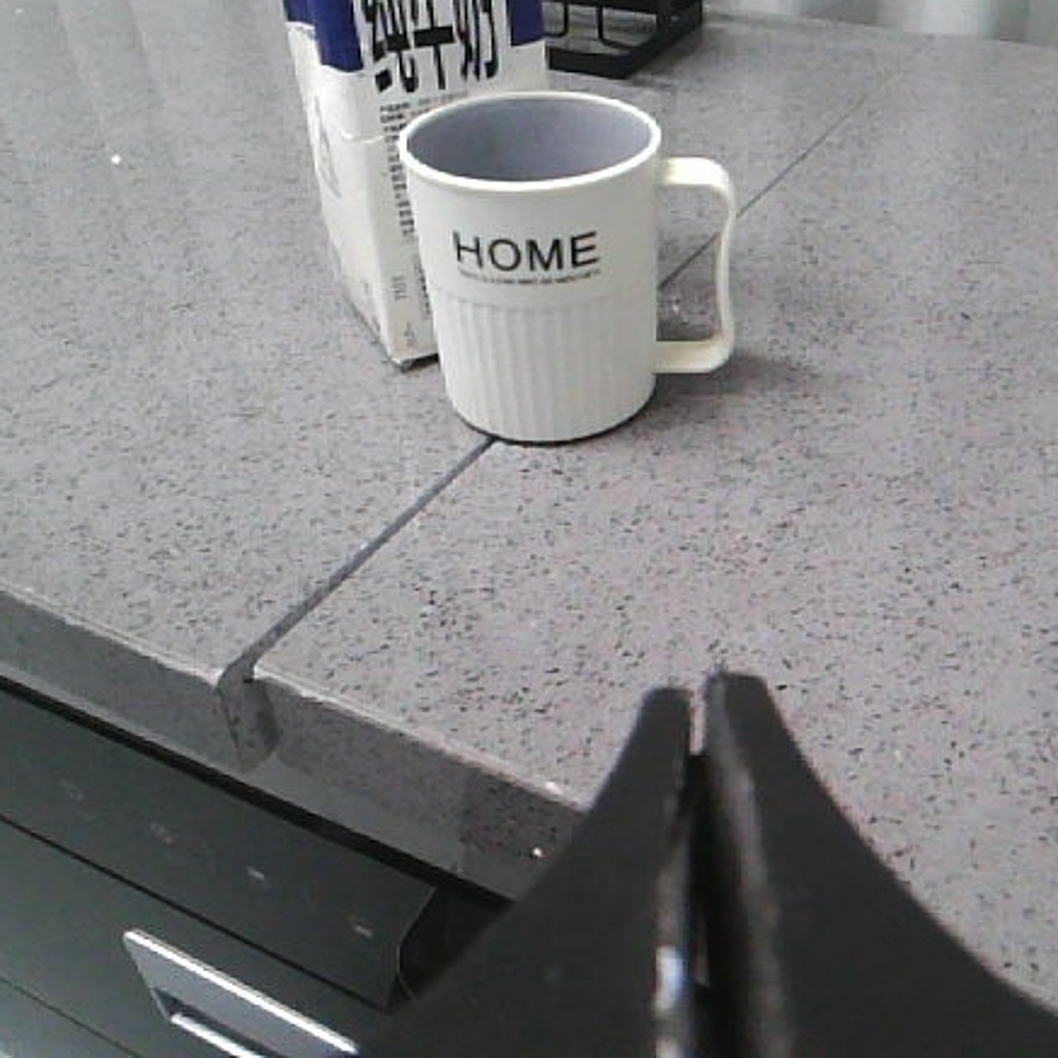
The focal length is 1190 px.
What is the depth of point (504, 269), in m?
0.361
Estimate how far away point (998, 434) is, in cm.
41.1
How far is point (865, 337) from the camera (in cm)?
46.3
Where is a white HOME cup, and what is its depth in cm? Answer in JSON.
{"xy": [533, 187], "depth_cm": 34.5}
